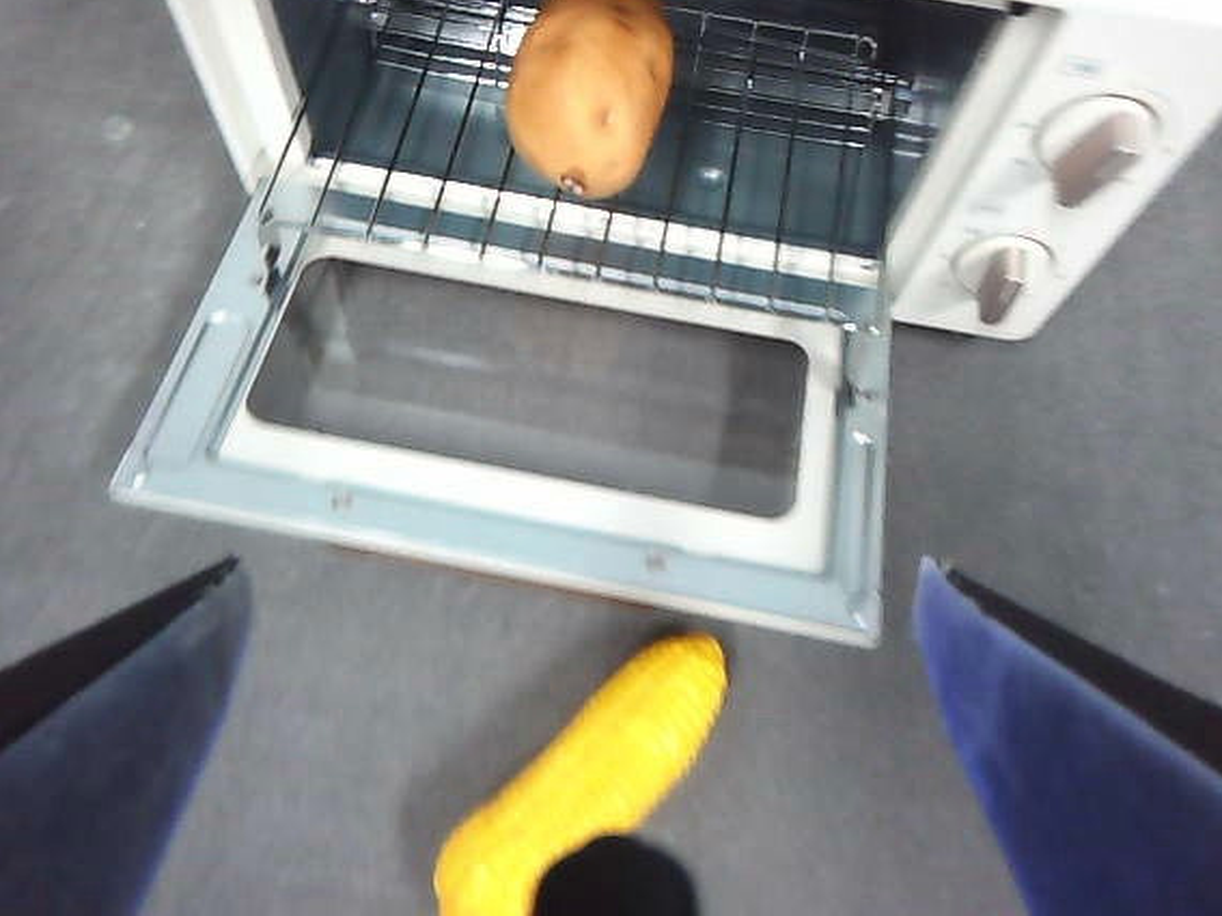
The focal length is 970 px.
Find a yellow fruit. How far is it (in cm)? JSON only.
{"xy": [595, 774], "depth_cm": 32.9}
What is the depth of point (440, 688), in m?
0.380
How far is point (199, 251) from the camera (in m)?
0.470
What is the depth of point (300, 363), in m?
0.445
